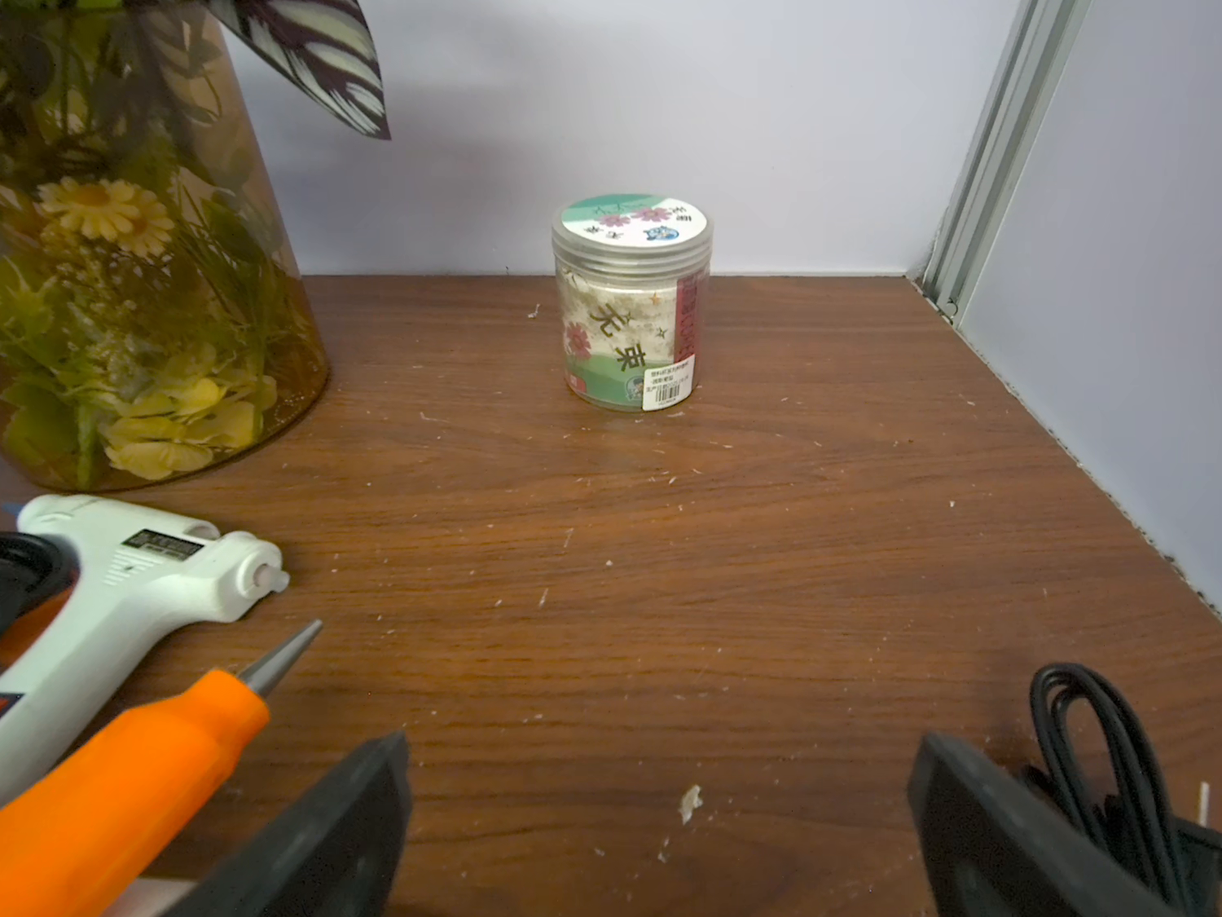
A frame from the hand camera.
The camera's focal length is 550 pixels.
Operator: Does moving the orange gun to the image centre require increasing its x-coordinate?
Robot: Yes
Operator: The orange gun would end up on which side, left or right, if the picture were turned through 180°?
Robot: Right
